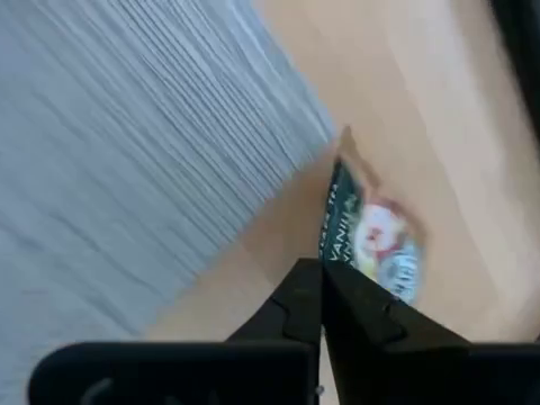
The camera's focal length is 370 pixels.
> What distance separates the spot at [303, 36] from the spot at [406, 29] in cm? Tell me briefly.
roughly 5.0 centimetres
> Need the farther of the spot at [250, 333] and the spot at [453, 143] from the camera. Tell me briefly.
The spot at [453, 143], I'd say.
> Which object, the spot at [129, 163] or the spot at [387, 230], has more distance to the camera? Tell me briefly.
Probably the spot at [387, 230].
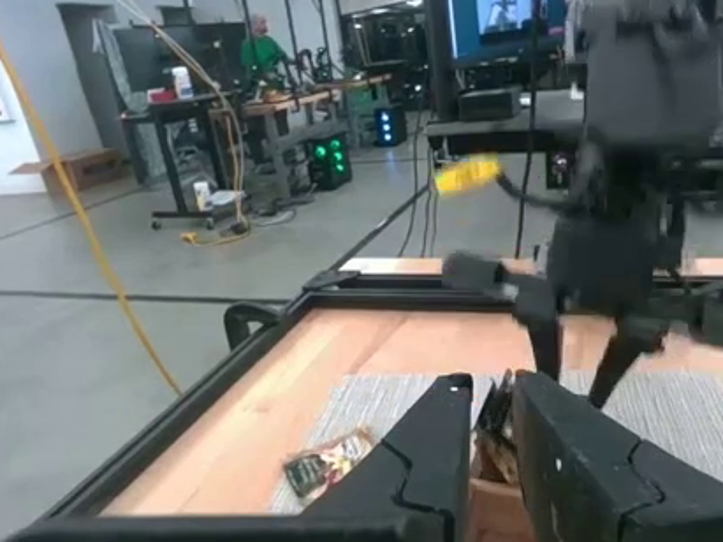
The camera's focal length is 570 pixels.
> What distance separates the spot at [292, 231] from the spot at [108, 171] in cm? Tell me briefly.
roughly 309.8 centimetres
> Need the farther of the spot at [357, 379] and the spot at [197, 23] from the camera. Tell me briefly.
The spot at [197, 23], I'd say.
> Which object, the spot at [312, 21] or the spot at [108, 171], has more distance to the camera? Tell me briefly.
Probably the spot at [108, 171].
